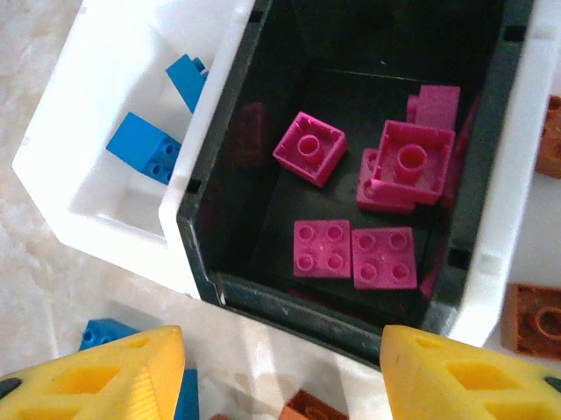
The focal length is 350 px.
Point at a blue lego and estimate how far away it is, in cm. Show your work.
Location: (141, 144)
Edge pixels: (135, 168), (158, 129)
Apparent size = √((158 - 135)² + (168 - 129)²) = 45 px
Real size ≈ 3.1 cm
Depth = focal length · real size / apparent size = 350 · 3.1 / 45 = 24.1 cm
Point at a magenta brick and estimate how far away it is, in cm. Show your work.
Location: (384, 264)
Edge pixels: (353, 260), (414, 257)
Apparent size = √((414 - 353)² + (260 - 257)²) = 61 px
Real size ≈ 3.0 cm
Depth = focal length · real size / apparent size = 350 · 3.0 / 61 = 17.2 cm
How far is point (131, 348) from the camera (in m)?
0.076
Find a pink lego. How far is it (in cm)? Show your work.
Location: (312, 146)
Edge pixels: (295, 172), (326, 124)
Apparent size = √((326 - 295)² + (172 - 124)²) = 57 px
Real size ≈ 3.3 cm
Depth = focal length · real size / apparent size = 350 · 3.3 / 57 = 20.3 cm
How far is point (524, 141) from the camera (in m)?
0.120
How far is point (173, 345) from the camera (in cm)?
8.4
